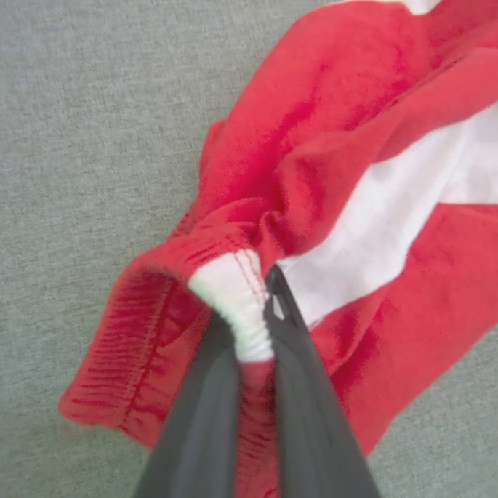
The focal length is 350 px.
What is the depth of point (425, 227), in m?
0.116
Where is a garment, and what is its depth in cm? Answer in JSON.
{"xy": [432, 142], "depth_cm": 10.9}
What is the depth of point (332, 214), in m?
0.098
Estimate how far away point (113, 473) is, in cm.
12.4
